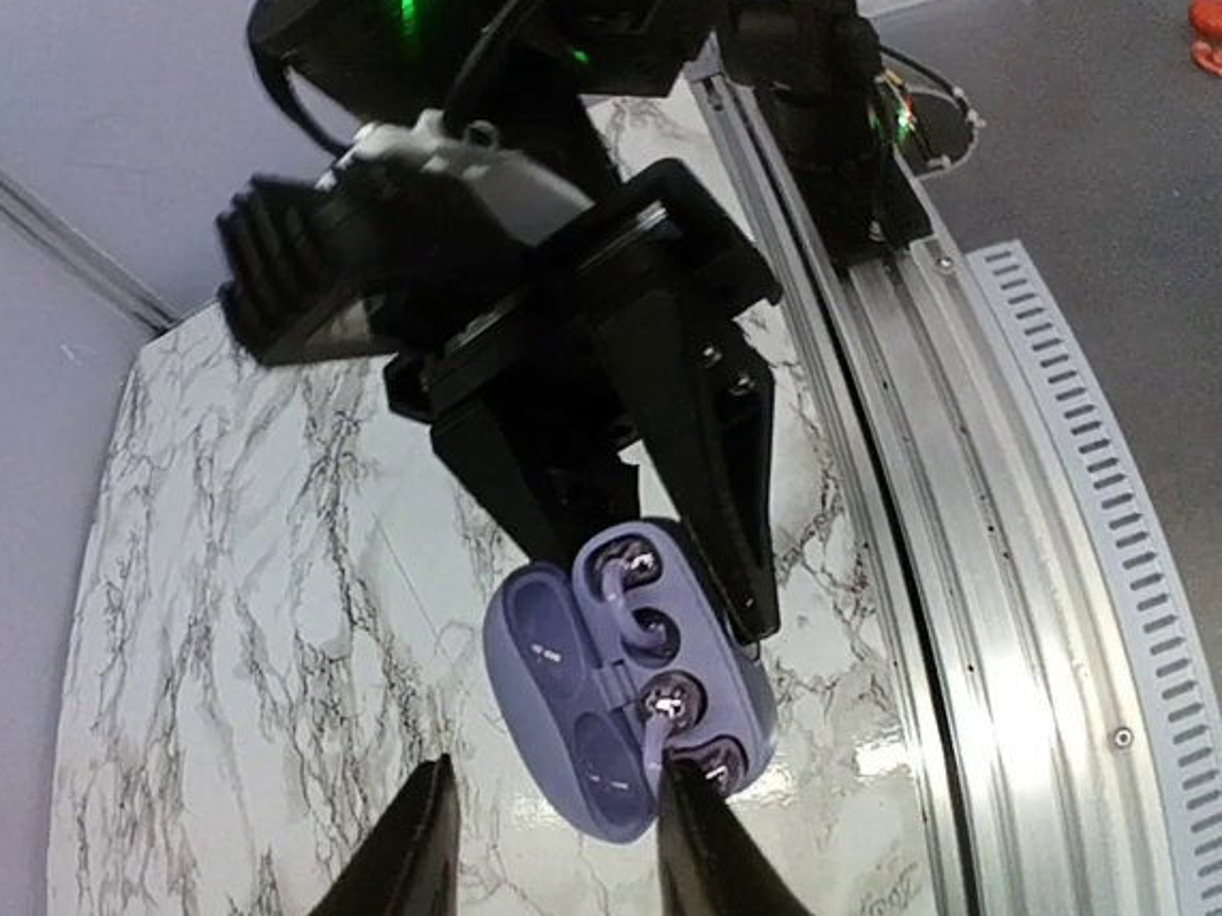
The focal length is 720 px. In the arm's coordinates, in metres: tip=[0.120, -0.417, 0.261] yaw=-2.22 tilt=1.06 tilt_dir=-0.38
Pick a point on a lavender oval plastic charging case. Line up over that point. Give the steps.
Lavender oval plastic charging case: pixel (576, 692)
Where the gripper would land: (798, 799)
Gap right in the picture ≈ -0.015 m
Gap up in the picture ≈ 0.024 m
Picture right, in the arm's axes = (cos(yaw), sin(yaw)) = (cos(-2.22), sin(-2.22)) = (-0.605, -0.797)
Picture up, in the arm's axes = (-sin(yaw), cos(yaw)) = (0.797, -0.605)
Move = gap right · picture right + gap up · picture up = -0.015 · (-0.605, -0.797) + 0.024 · (0.797, -0.605) = (0.028, -0.003) m
Target = tip + move = (0.120, -0.417) + (0.028, -0.003) = (0.148, -0.420) m
Distance to move = √(0.028² + (-0.003)²) = 0.028 m
Lined up before the move (within 0.02 m)? 0.028 ≥ 0.02, so no
